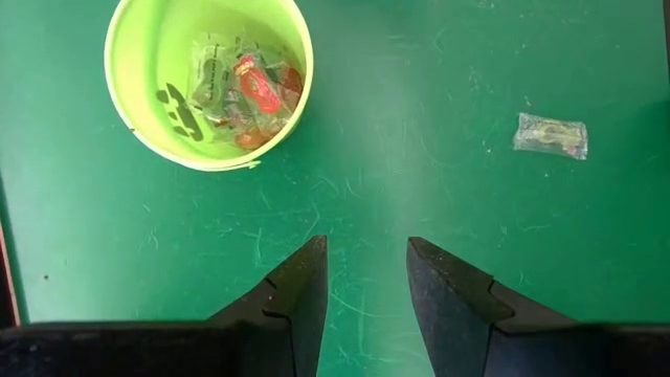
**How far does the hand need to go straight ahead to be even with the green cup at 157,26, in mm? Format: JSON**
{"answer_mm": 197}

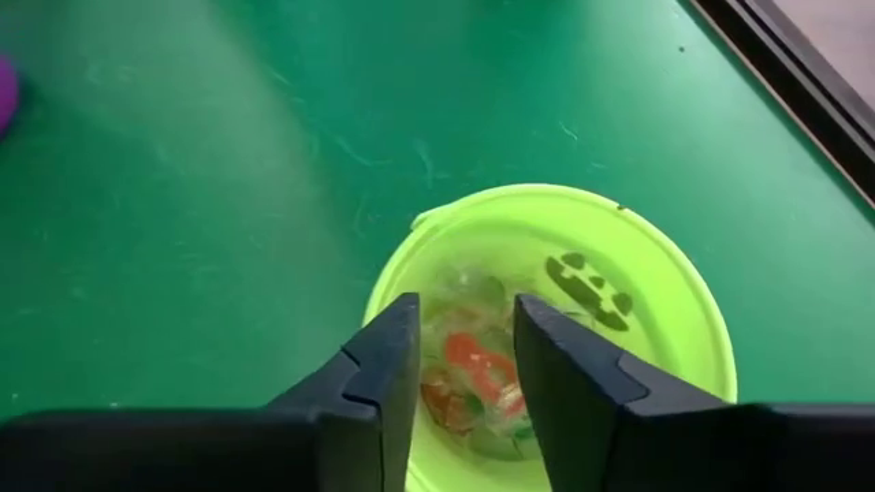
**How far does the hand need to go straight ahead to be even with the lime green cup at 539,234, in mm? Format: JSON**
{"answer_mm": 127}

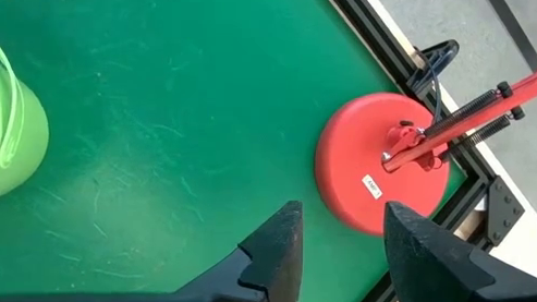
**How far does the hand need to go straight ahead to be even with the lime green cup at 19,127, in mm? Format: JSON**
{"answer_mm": 97}

